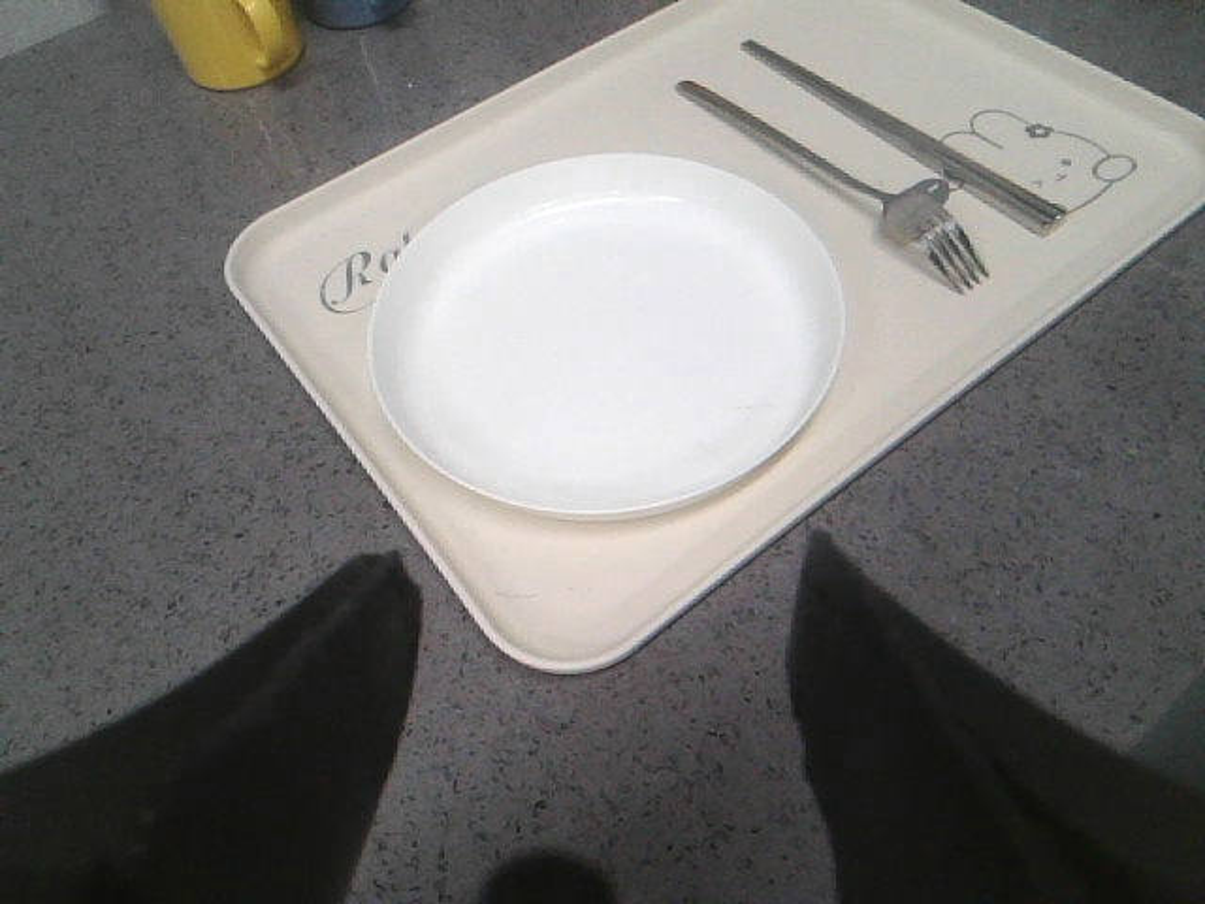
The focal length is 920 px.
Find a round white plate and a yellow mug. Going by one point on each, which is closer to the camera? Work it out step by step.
Round white plate: at (612, 328), depth ≈ 37.7 cm
Yellow mug: at (232, 46), depth ≈ 48.6 cm
Depths: 37.7 < 48.6
Answer: round white plate
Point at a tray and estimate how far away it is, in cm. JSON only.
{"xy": [567, 594], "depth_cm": 31.1}
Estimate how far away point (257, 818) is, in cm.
7.9
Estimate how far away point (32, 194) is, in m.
0.470
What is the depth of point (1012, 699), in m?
0.083
